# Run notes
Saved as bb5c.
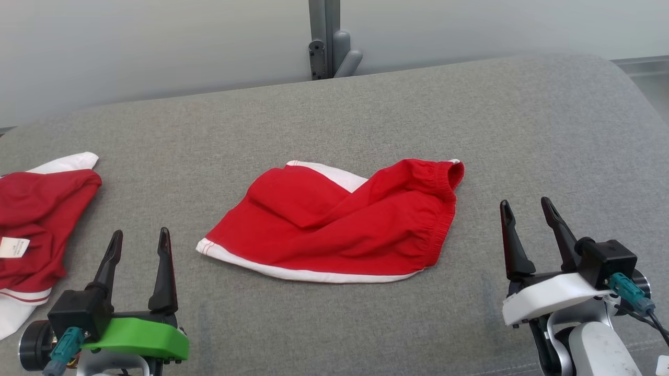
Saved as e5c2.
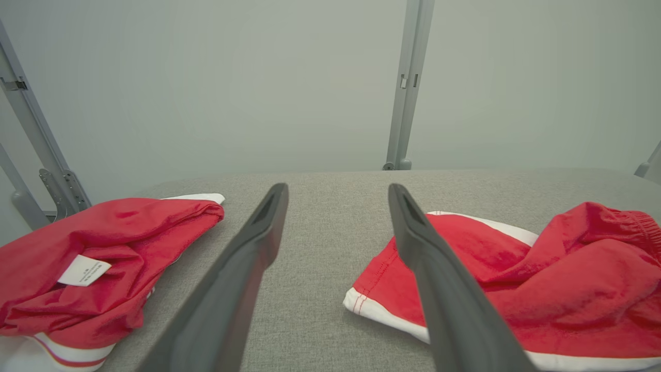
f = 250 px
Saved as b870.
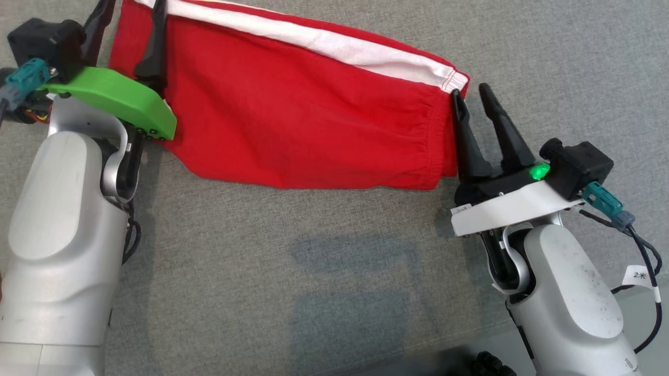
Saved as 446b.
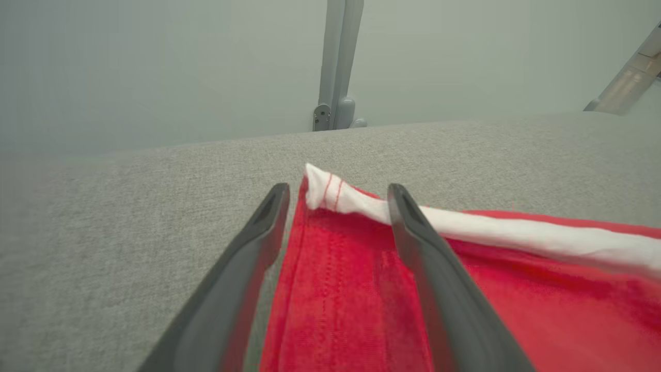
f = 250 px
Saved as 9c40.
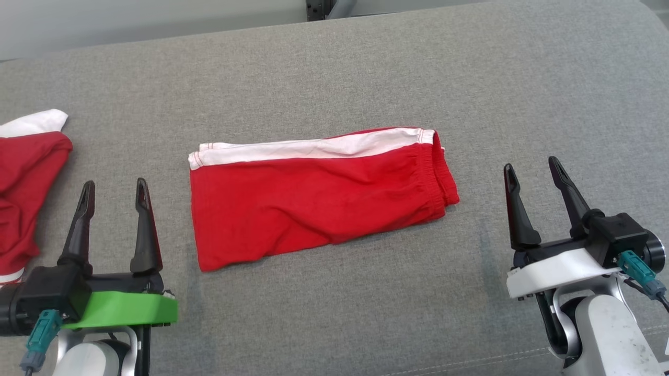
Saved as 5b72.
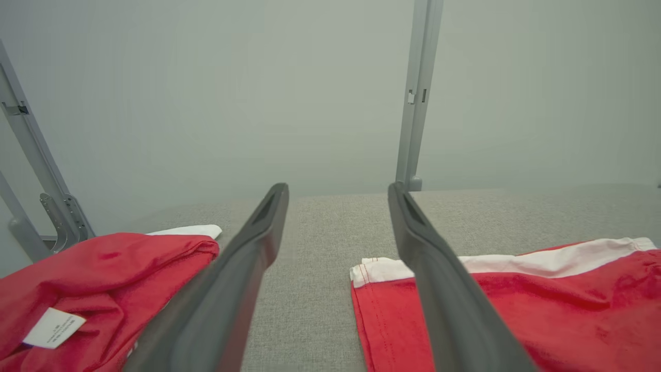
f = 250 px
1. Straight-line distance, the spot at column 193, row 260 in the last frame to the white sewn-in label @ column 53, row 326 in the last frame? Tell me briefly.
Somewhere around 0.110 metres.
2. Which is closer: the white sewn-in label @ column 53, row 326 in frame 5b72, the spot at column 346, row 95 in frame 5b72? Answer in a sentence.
The white sewn-in label @ column 53, row 326 in frame 5b72 is closer.
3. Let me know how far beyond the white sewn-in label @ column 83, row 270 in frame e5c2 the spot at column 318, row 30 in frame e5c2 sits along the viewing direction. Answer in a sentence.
I'd say 0.398 metres.
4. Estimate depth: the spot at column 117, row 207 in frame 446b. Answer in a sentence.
The depth is 0.139 metres.
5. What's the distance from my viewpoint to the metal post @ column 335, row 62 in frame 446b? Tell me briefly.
Around 0.476 metres.
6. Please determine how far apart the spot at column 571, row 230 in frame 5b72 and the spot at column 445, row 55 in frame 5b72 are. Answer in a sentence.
My estimate is 0.480 metres.
